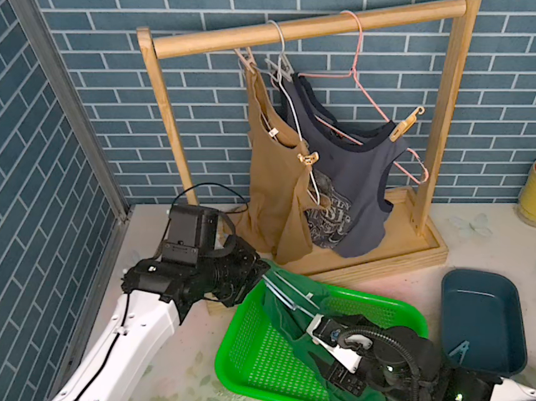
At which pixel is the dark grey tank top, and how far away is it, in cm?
(349, 211), 100.2 cm
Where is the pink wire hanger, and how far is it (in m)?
(327, 123), 0.916 m
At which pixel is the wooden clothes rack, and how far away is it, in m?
(424, 244), 1.156 m
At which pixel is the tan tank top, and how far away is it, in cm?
(276, 211), 99.0 cm
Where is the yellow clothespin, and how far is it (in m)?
(404, 126), 0.764 m
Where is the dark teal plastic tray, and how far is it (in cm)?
(482, 317), 100.7 cm
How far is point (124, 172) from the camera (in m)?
1.178
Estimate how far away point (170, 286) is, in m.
0.545
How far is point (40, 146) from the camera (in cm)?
93.0
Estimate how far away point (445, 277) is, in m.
1.012
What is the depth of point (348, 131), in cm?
90.0
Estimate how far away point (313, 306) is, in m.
0.831
